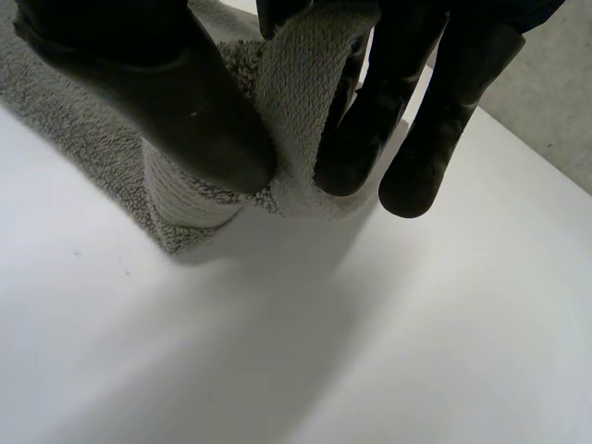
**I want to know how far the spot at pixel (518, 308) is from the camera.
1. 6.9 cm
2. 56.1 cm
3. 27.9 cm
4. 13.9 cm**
3

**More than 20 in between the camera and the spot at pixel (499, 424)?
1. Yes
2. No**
2

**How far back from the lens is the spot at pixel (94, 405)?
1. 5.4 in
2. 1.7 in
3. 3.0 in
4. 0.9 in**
1

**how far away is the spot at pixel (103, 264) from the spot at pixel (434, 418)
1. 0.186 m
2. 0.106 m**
1

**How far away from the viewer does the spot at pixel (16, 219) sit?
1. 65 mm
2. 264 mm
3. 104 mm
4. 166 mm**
4

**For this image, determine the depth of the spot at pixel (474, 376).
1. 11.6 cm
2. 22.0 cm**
2

